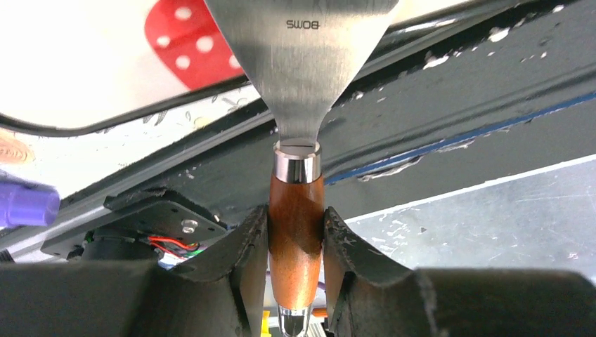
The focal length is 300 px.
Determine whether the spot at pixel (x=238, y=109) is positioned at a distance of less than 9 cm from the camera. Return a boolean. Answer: false
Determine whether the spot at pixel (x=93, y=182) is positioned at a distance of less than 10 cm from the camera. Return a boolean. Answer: false
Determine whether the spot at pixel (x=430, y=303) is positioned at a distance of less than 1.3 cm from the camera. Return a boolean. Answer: false
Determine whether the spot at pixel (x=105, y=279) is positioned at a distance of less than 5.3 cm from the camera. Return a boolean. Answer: true
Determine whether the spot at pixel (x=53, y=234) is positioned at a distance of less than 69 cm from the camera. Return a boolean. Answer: true
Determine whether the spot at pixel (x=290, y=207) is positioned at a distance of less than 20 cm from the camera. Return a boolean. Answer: true
